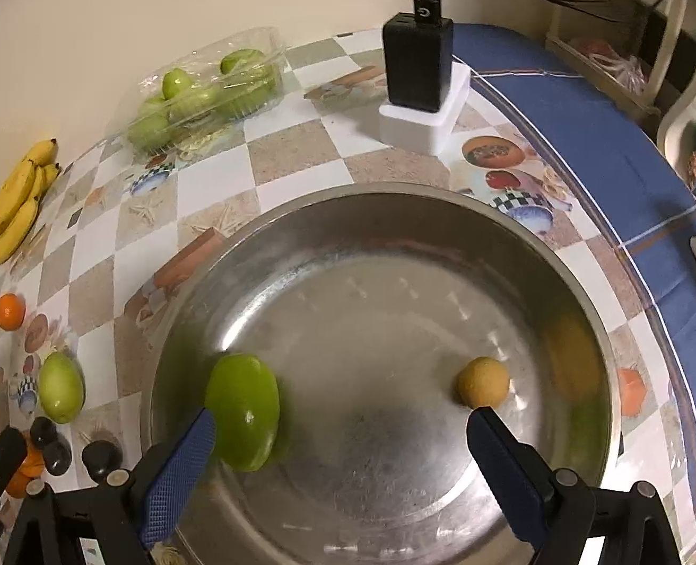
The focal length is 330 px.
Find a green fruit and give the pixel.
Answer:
[243, 420]

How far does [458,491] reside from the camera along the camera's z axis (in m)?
0.129

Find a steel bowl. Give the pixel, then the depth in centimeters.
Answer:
(447,195), 16.4 centimeters

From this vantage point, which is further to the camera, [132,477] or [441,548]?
[441,548]

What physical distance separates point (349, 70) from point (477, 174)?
193mm

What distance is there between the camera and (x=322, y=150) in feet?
0.780

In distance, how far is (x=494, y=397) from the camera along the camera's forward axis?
0.129 meters

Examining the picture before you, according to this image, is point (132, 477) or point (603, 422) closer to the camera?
point (132, 477)

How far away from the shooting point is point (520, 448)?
0.244 feet

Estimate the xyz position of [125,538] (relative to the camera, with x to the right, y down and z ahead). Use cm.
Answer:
(-4.4, 4.9, 3.8)

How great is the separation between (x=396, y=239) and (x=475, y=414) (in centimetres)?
11.1

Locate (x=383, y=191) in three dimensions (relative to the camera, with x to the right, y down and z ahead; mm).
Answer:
(19, -50, 170)

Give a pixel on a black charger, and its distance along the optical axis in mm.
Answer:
[418, 62], 168 mm

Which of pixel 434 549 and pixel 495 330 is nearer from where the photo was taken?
pixel 434 549

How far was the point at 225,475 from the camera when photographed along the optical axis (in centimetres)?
14.0

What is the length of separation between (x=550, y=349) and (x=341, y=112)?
242 mm

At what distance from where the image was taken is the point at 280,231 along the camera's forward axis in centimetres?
17.3

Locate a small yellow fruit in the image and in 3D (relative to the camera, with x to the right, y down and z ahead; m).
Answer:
(483, 382), at (0.061, 0.043, 0.131)

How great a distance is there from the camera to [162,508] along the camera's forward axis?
0.057 meters

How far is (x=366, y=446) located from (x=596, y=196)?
24.4 centimetres

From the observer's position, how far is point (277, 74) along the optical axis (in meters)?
0.254
